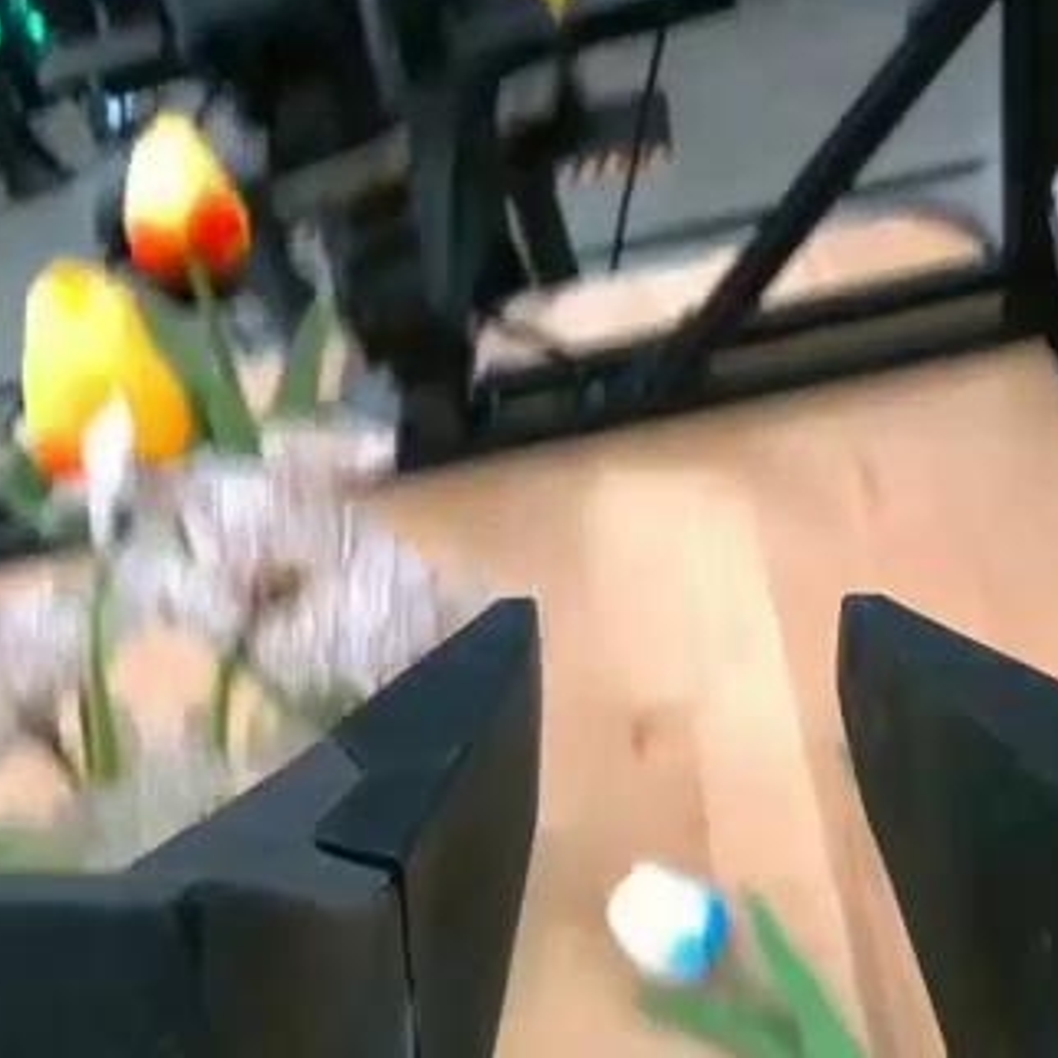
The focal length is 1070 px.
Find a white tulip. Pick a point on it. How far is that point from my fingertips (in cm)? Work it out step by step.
Where the fingertips would meet: pixel (685, 663), depth ≈ 11.0 cm
White tulip: pixel (668, 915), depth ≈ 40.1 cm
Ahead = object depth − fingertip depth = 40.1 − 11.0 = 29.1 cm
Right of the fingertips ≈ 2.1 cm
Down from the fingertips ≈ 14.6 cm
Straight-line distance = √(ahead² + right² + down²) = √(29.1² + 2.1² + 14.6²) = 32.6 cm
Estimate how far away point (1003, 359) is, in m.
0.625
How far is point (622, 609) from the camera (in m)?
0.555
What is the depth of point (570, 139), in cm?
41.8
